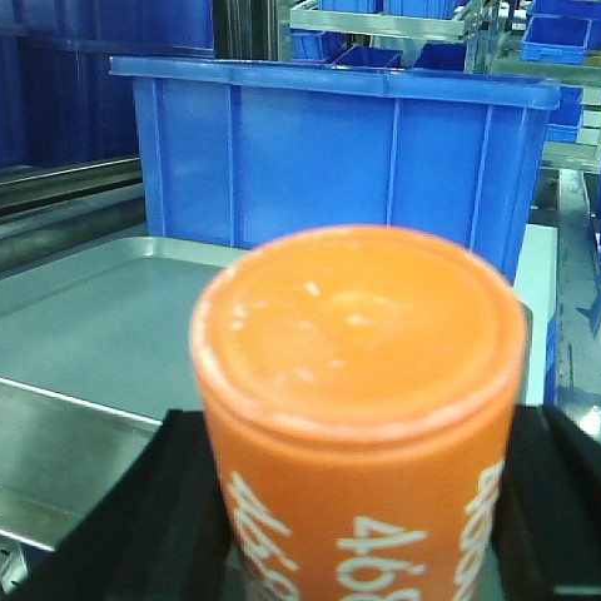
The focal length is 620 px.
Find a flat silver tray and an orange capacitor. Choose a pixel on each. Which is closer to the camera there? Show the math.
Flat silver tray: pixel (65, 312), depth: about 43.1 cm
Orange capacitor: pixel (361, 377), depth: about 7.6 cm
Depths: 7.6 < 43.1
Answer: orange capacitor
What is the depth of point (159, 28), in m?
0.905
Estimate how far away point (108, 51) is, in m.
0.810
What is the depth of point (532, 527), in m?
0.082
